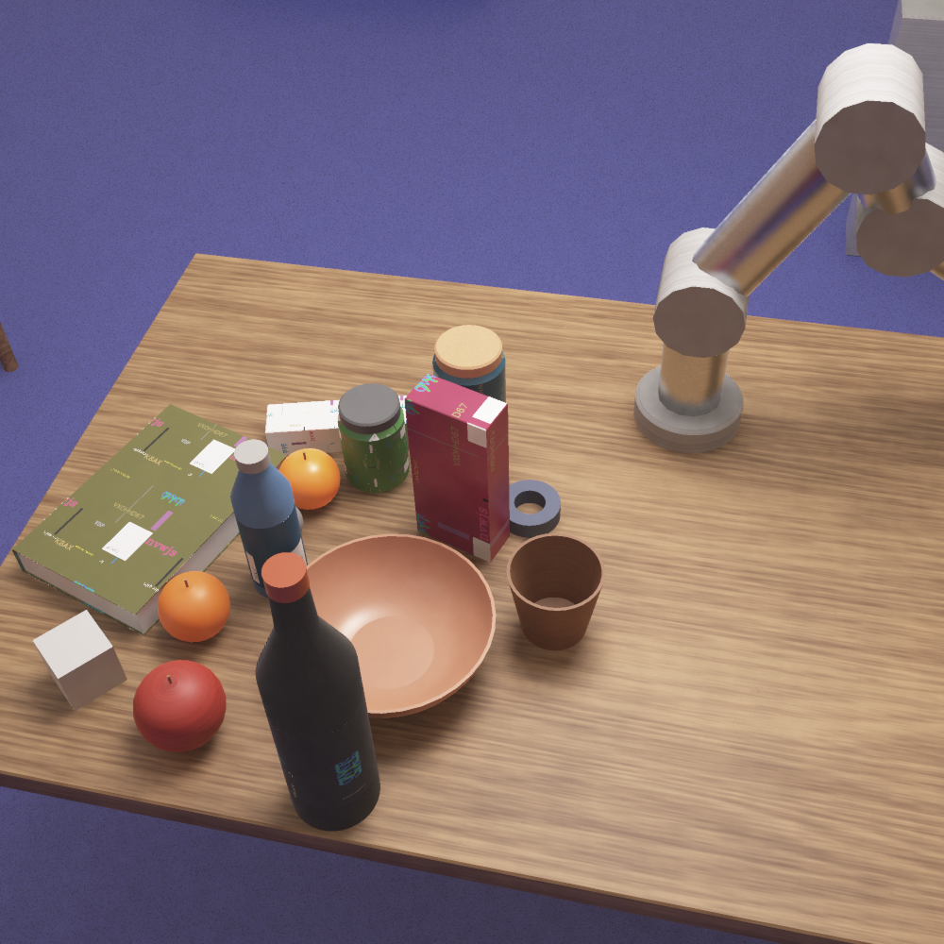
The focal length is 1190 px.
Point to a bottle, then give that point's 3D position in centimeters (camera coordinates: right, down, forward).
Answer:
(263, 510), at (-18.6, 3.4, 106.3)

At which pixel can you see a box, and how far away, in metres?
[460, 465], 1.097 metres

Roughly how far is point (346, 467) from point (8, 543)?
1.021m

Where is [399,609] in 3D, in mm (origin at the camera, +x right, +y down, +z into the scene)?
(-69, 131, 1136)

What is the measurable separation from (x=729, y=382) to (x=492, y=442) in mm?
355

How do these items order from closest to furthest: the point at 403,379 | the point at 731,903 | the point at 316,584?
the point at 731,903
the point at 316,584
the point at 403,379

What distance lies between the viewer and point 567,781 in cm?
101.3

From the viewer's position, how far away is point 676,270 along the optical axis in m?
1.153

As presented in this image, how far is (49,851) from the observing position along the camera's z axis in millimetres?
1627

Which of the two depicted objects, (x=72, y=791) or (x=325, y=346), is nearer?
(x=72, y=791)

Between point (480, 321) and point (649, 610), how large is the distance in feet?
1.518

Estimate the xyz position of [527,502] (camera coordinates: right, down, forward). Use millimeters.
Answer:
(57, 32, 1230)

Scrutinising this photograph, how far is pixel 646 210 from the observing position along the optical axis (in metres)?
2.608

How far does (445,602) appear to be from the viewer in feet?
3.698

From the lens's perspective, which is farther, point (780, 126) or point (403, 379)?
point (780, 126)

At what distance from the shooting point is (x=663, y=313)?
3.781ft

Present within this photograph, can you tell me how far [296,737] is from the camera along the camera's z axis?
882mm

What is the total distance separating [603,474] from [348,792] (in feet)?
1.516

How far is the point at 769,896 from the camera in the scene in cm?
93.9
